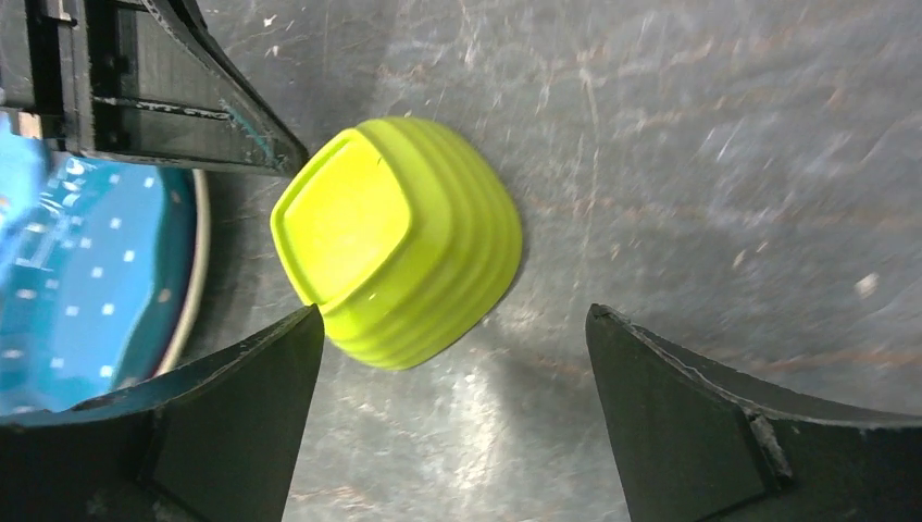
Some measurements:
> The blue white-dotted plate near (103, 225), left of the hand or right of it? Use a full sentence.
To line up with the blue white-dotted plate near (103, 225), the gripper must shift left.
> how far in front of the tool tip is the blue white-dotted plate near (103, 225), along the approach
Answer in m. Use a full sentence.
Along where the gripper points, the separation between its tips and the blue white-dotted plate near (103, 225) is 0.129 m.
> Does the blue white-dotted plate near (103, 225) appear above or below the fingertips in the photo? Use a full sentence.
The blue white-dotted plate near (103, 225) appears above the fingertips in the photo.
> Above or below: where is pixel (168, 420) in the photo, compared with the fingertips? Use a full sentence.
Pixel (168, 420) appears below the fingertips in the photo.
